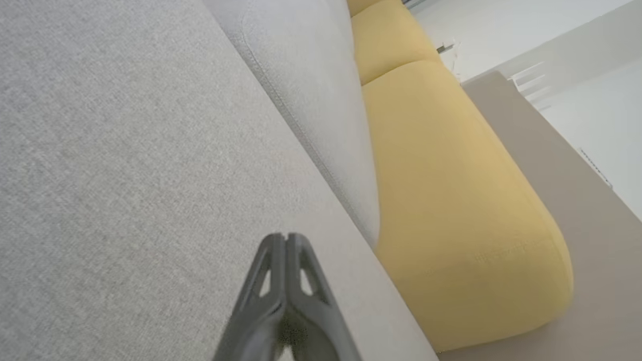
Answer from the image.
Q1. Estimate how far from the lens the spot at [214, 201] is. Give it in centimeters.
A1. 26.2 centimeters

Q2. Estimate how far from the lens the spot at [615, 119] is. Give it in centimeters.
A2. 171.8 centimeters

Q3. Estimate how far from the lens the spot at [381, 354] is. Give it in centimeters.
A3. 41.8 centimeters

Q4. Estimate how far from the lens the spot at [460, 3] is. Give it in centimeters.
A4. 285.9 centimeters

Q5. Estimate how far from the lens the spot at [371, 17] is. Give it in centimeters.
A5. 250.9 centimeters

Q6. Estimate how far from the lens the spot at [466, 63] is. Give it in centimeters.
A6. 214.1 centimeters

